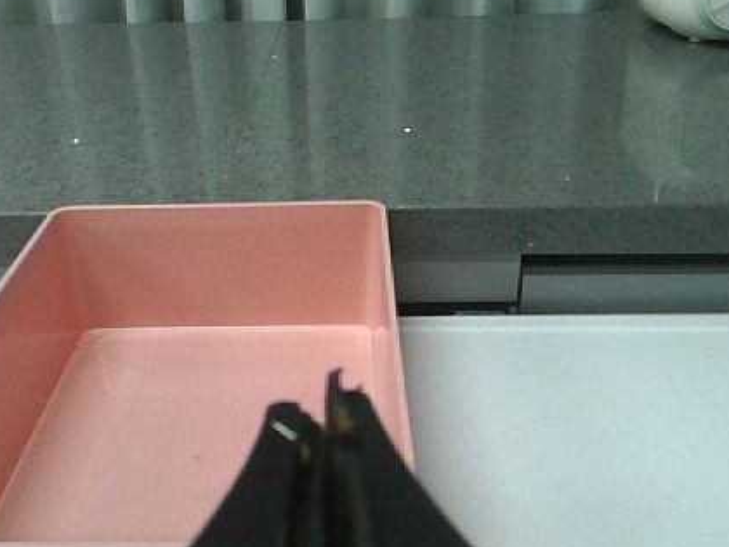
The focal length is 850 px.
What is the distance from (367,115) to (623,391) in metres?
0.36

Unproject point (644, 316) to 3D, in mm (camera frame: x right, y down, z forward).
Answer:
(210, 32, 666)

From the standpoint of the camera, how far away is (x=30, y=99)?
86.3 cm

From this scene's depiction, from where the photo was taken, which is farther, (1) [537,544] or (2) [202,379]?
(2) [202,379]

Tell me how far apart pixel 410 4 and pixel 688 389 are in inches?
29.95

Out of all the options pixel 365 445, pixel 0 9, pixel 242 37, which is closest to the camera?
pixel 365 445

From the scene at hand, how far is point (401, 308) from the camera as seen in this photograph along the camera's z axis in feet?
2.23

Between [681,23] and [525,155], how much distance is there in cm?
42.2

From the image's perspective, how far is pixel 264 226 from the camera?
1.989 feet

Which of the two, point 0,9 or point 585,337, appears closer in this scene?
point 585,337

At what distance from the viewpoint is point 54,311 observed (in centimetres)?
58.3

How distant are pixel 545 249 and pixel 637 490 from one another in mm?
194

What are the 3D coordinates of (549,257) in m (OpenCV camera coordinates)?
(0.138, -0.012, 0.655)

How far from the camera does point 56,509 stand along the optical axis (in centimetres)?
48.0

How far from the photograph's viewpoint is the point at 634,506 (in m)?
0.49

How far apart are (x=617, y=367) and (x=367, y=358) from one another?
0.17m

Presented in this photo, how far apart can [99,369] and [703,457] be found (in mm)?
395

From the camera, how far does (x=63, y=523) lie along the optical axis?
0.47m

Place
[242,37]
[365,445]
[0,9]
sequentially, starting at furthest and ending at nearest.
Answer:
[0,9] → [242,37] → [365,445]

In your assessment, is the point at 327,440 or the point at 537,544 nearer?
the point at 327,440

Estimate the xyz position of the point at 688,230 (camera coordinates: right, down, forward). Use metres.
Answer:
(0.230, -0.032, 0.630)

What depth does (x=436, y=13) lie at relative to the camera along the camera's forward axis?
1.21m

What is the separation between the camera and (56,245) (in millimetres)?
588
